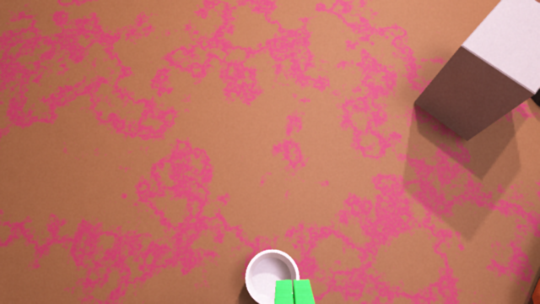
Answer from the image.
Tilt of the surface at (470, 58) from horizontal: 90 deg
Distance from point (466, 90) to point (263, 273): 21.8 cm
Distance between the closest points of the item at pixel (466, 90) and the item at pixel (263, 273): 19.0 cm
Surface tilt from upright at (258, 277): 90 deg
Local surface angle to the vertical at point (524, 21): 90 deg
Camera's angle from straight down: 21 deg
